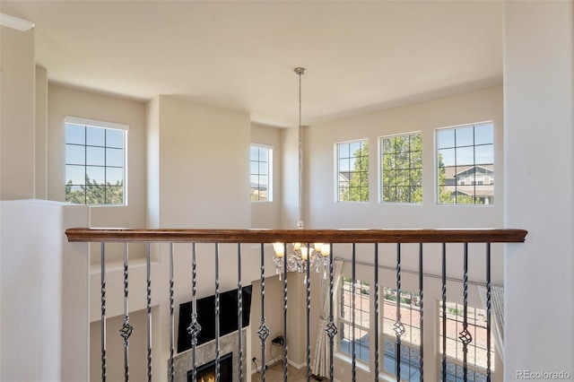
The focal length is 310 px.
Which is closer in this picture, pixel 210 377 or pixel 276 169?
pixel 210 377

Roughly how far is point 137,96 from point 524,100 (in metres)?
4.91

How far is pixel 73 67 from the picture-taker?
369 cm

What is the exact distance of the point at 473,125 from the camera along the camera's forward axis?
185 inches

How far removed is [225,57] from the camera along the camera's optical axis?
341 centimetres

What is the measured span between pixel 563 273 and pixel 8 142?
12.7 ft

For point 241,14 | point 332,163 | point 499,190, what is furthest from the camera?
point 332,163

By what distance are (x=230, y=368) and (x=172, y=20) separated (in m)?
5.59

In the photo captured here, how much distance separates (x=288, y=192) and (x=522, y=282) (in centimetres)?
593

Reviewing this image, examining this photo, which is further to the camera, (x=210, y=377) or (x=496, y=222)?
(x=210, y=377)

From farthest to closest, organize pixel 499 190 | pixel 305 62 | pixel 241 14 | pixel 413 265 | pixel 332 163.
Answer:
pixel 332 163, pixel 413 265, pixel 499 190, pixel 305 62, pixel 241 14

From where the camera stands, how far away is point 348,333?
21.6ft

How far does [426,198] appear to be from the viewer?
16.9 feet

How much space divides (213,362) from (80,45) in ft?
16.5

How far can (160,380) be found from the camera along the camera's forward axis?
15.2 ft

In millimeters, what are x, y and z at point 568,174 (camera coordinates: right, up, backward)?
(1343, 79, -1462)

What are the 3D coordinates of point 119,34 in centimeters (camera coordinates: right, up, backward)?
(-159, 149, -291)

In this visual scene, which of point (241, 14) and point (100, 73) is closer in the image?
point (241, 14)

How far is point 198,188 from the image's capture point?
5.23 meters

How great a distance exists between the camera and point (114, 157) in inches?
195

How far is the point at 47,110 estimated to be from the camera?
423cm

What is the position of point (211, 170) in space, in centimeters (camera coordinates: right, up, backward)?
(-134, 36, -541)

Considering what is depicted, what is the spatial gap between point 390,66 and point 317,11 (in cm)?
150
